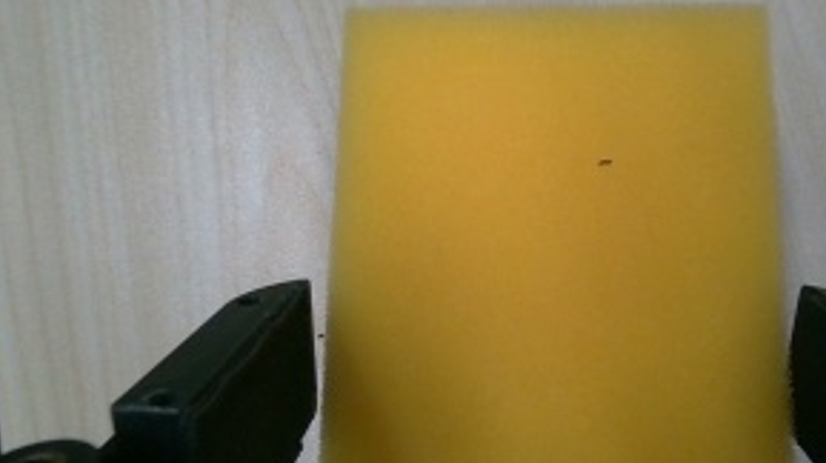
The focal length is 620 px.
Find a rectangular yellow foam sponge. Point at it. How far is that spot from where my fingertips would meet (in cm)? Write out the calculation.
Where the fingertips would meet: pixel (536, 304), depth ≈ 11.2 cm
Rectangular yellow foam sponge: pixel (558, 435), depth ≈ 7.9 cm
Ahead = object depth - fingertip depth = 7.9 - 11.2 = -3.3 cm
Right of the fingertips ≈ 0.0 cm
Down from the fingertips ≈ 1.5 cm
Total distance = √(ahead² + right² + down²) = √((-3.3)² + 0.0² + 1.5²) = 3.6 cm
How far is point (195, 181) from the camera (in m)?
0.136
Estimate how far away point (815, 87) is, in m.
0.131
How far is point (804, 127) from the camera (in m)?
0.130
